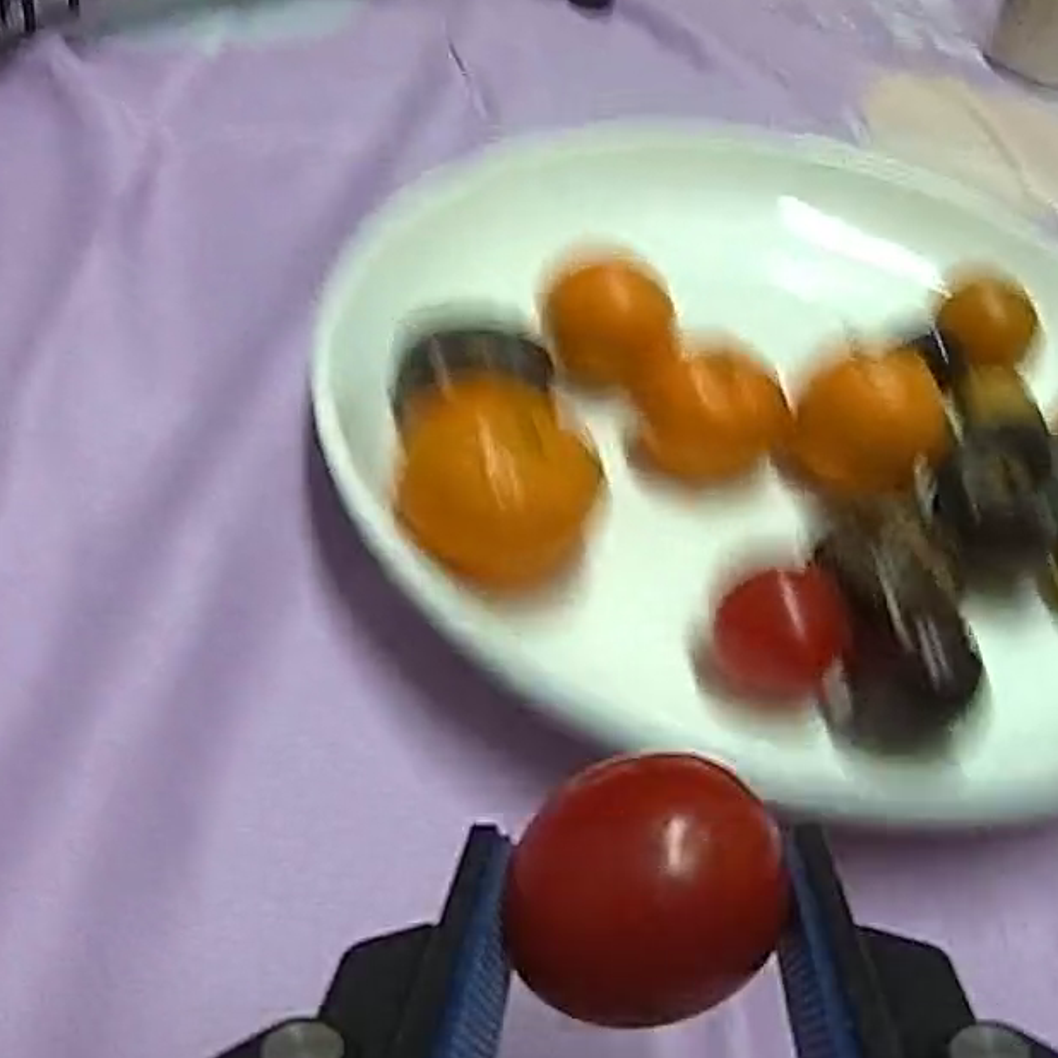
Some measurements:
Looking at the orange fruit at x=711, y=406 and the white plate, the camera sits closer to the orange fruit.
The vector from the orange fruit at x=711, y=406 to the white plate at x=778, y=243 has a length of 0.123 m.
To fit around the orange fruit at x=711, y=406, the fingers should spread 0.037 m.
